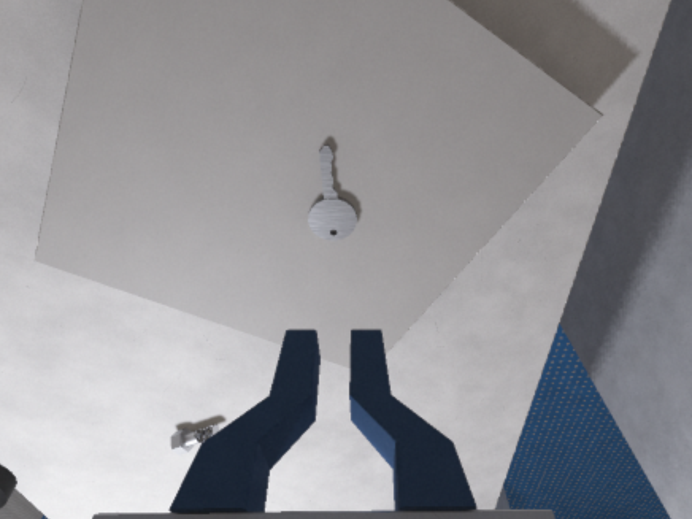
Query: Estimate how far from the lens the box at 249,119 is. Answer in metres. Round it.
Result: 0.21
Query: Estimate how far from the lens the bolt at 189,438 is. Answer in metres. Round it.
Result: 0.39
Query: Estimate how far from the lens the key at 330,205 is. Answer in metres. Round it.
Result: 0.24
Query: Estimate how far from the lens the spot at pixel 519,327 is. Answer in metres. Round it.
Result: 0.33
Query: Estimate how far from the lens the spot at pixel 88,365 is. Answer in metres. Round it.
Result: 0.35
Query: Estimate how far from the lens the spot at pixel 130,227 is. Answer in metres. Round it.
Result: 0.25
